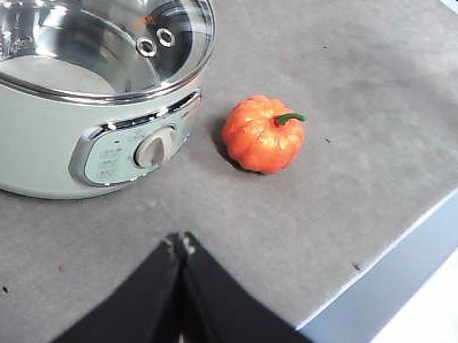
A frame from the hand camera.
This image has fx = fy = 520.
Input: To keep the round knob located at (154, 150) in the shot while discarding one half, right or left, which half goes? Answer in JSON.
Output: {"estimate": "right"}
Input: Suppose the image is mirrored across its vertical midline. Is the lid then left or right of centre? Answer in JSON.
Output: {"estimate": "right"}
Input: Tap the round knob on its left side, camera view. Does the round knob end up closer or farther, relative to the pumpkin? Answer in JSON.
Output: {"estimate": "closer"}
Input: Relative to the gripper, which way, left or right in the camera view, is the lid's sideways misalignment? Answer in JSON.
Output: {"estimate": "left"}
